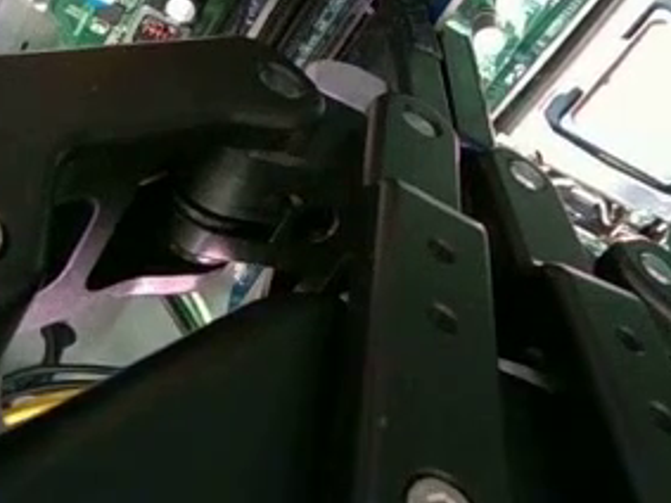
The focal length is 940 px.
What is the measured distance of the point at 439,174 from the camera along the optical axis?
0.375ft

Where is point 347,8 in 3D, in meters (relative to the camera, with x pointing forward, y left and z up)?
(0.180, -0.002, 0.048)

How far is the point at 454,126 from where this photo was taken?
0.131 m

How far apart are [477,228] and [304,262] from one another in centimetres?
2.3

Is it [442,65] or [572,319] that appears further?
[442,65]

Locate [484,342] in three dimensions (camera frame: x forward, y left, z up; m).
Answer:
(0.087, -0.014, -0.008)

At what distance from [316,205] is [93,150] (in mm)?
33

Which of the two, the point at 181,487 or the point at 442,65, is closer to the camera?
the point at 181,487

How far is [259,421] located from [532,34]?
0.129 meters

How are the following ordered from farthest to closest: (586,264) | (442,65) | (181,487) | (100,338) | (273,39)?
(100,338) > (273,39) > (442,65) > (586,264) > (181,487)

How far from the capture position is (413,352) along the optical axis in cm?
8.2

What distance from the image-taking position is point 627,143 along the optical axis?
7.73 inches

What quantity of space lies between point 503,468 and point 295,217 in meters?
0.050

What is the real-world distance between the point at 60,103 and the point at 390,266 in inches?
1.46

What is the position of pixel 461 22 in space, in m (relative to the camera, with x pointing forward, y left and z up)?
(0.185, -0.025, 0.046)

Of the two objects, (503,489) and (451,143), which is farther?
(451,143)

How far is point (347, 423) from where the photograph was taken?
7.5 centimetres

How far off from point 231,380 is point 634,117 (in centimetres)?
13.8

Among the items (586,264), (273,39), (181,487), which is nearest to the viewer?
(181,487)

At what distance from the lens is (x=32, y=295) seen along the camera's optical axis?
77 mm

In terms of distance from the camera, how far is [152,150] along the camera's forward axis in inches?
3.99

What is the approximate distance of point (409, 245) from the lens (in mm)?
95

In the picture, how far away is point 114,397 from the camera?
0.074 meters
